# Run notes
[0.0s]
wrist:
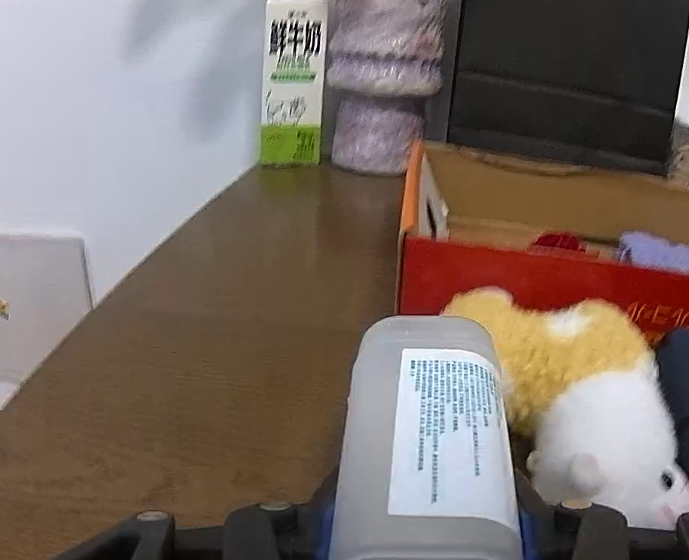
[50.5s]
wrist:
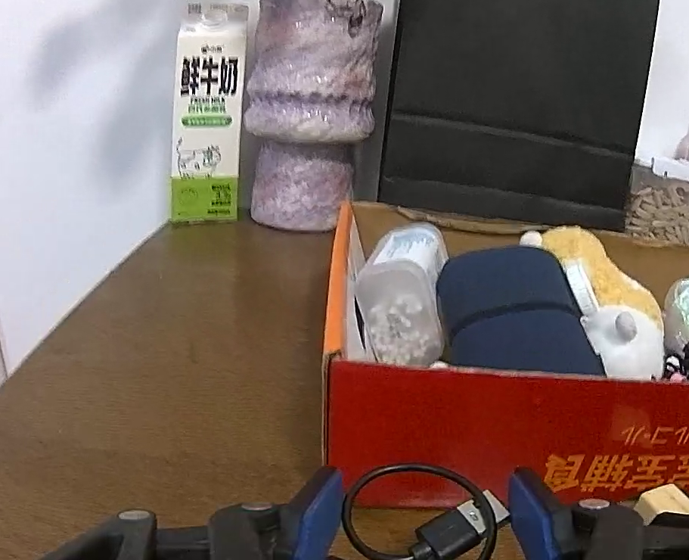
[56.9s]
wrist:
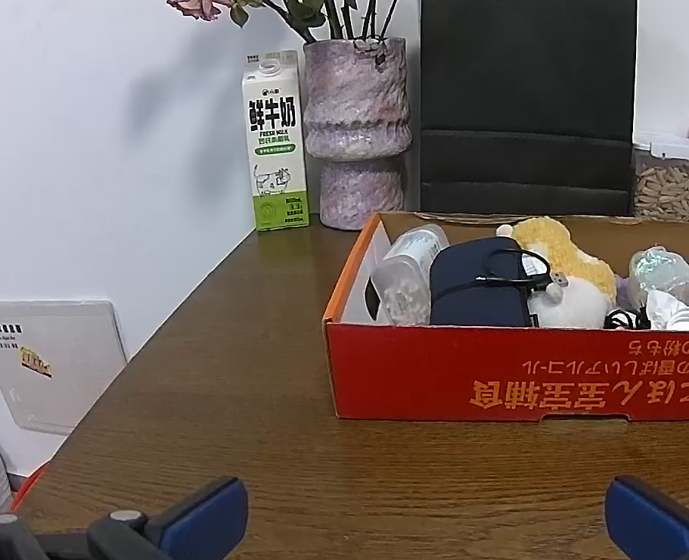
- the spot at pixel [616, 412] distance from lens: 318 mm
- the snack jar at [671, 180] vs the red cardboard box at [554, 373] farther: the snack jar
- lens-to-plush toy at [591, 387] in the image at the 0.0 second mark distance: 197 mm
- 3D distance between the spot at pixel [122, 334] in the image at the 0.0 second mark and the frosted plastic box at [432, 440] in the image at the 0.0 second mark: 253 mm
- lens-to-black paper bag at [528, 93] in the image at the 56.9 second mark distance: 605 mm
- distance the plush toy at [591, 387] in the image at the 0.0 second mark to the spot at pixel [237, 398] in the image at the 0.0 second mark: 163 mm
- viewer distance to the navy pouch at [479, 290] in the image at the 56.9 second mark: 378 mm
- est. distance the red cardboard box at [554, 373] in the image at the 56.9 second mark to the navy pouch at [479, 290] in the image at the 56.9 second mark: 87 mm
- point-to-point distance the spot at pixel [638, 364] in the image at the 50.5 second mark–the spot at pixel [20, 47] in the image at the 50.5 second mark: 779 mm
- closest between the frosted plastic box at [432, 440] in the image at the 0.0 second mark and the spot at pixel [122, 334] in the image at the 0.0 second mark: the frosted plastic box at [432, 440] in the image at the 0.0 second mark
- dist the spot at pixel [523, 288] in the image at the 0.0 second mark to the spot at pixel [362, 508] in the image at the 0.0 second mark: 186 mm
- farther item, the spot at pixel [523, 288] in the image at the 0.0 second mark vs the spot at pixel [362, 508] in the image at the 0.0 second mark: the spot at pixel [523, 288] in the image at the 0.0 second mark
